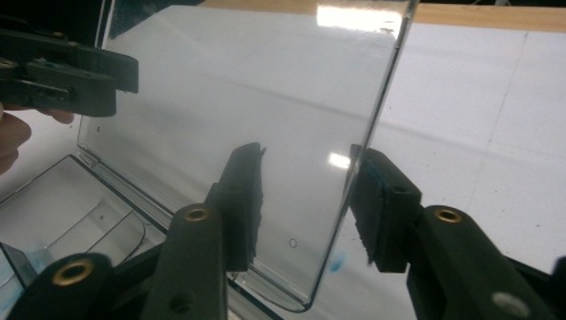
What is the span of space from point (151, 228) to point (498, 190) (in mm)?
207

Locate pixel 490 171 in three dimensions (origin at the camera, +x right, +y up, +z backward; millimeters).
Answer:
(122, -7, -169)

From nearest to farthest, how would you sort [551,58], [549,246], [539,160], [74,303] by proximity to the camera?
[74,303] < [549,246] < [539,160] < [551,58]

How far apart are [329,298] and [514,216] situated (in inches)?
4.12

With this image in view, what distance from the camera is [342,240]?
0.156 metres

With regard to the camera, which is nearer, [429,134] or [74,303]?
[74,303]

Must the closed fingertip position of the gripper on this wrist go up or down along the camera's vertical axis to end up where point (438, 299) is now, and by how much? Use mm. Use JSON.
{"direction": "down", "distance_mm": 21}

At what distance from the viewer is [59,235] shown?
0.198m

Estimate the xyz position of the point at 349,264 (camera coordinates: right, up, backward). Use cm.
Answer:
(3.4, -5.4, -14.8)

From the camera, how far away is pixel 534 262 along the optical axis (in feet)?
0.436

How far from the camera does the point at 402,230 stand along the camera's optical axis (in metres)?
0.071

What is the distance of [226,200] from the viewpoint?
7.0 centimetres

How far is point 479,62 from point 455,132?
9.3cm

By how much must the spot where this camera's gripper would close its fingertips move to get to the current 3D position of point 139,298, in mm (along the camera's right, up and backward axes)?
(-37, -20, 56)

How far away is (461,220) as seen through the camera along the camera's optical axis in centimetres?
6.7

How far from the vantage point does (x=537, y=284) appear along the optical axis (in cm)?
5.8

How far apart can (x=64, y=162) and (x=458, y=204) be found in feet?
1.001

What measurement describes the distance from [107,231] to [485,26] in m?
0.368

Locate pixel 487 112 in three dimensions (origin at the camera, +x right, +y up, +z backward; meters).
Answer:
(0.143, 0.033, -0.200)

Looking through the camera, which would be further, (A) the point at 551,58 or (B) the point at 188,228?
(A) the point at 551,58

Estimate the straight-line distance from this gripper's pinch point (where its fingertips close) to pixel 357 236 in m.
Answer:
0.064

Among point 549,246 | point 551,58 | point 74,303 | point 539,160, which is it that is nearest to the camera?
point 74,303

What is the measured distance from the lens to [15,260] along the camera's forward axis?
0.165 metres

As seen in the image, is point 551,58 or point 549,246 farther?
point 551,58

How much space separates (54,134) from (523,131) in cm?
39.9

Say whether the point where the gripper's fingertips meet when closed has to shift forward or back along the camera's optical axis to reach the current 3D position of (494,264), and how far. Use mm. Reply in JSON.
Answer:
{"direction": "back", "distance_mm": 60}

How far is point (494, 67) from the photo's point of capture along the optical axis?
23.2 cm
